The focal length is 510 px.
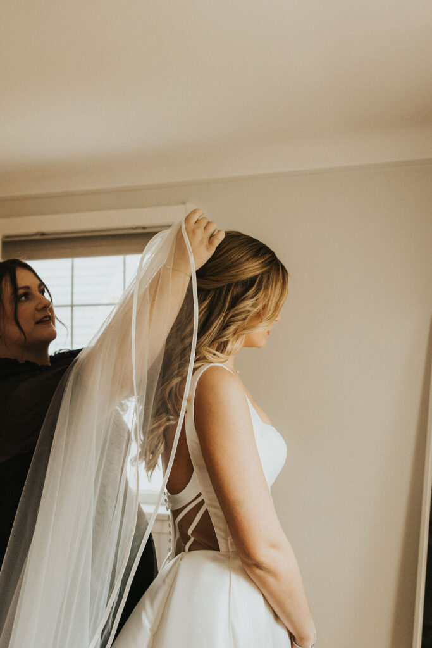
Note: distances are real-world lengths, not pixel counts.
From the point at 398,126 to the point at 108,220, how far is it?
141 cm

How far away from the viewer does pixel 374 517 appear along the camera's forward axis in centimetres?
210

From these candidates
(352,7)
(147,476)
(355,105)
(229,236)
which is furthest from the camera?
(355,105)

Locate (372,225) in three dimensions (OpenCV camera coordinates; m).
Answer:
(0.68, -0.43, 2.22)

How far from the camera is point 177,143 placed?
2.30 meters

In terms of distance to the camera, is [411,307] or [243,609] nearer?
[243,609]

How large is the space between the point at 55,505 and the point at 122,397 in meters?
0.20

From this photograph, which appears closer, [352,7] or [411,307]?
[352,7]

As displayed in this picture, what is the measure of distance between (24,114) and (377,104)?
1.39 metres

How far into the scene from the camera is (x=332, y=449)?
217 centimetres

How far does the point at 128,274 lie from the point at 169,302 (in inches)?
71.0

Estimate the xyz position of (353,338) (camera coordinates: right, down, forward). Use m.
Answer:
(0.59, 0.06, 2.19)

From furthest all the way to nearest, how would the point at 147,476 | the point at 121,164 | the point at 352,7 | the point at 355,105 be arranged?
1. the point at 121,164
2. the point at 355,105
3. the point at 352,7
4. the point at 147,476

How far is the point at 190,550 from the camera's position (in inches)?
42.9

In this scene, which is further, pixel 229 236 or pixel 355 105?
pixel 355 105

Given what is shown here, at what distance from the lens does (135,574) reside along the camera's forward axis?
42.7 inches

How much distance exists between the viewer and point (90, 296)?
2.68 meters

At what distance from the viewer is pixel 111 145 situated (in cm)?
233

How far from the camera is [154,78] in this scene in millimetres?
1794

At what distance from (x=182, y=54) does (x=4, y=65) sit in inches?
23.9

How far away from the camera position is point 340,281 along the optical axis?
7.33 feet

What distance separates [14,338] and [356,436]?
147cm

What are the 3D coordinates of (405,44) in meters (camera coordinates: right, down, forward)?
(0.59, -0.87, 1.60)
